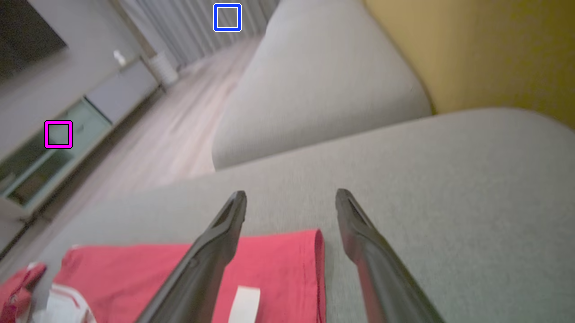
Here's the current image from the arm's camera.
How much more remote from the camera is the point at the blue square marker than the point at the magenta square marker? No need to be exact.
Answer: Roughly 133 cm.
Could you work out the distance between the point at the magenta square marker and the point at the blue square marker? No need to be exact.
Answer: Roughly 250 cm.
